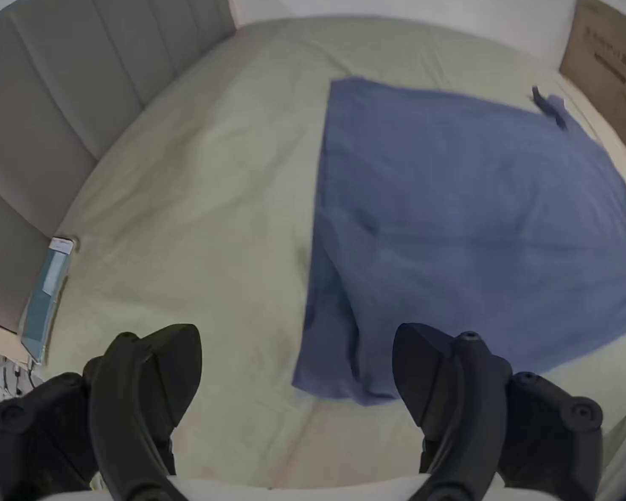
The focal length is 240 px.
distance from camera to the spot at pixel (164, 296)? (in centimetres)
About 17.4 cm
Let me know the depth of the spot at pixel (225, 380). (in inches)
About 5.8 in
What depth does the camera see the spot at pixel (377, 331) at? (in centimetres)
About 15.4 cm
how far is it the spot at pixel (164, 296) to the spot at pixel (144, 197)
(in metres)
About 0.132 m
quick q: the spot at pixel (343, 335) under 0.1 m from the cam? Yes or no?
No
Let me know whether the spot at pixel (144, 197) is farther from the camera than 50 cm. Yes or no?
No
